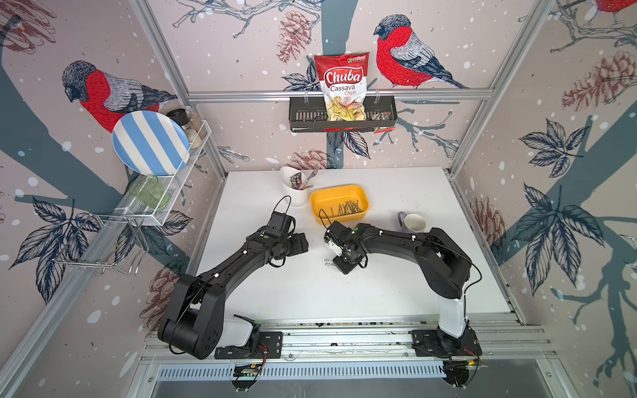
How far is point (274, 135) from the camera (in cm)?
113.7
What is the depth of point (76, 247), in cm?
56.1
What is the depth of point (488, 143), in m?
1.012
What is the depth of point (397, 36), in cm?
82.8
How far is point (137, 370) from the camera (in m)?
0.719
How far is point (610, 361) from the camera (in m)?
0.593
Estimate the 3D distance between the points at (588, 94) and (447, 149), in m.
0.597
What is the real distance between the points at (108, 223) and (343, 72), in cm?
80.0
